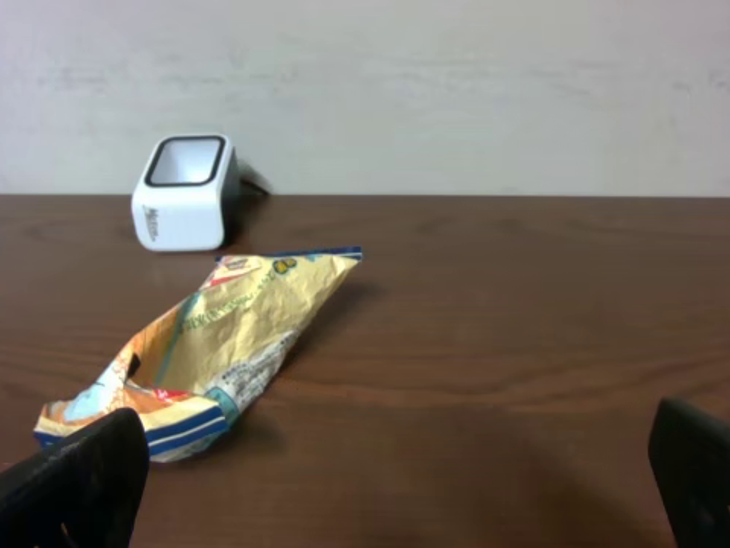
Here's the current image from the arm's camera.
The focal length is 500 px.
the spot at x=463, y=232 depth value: 0.513 metres.
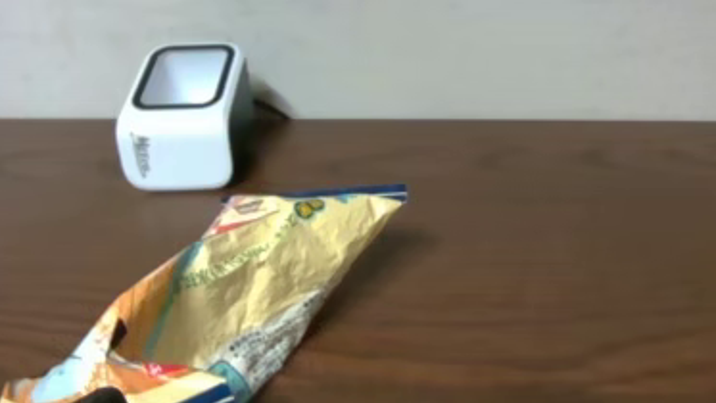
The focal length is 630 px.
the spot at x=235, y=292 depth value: 0.335 metres.
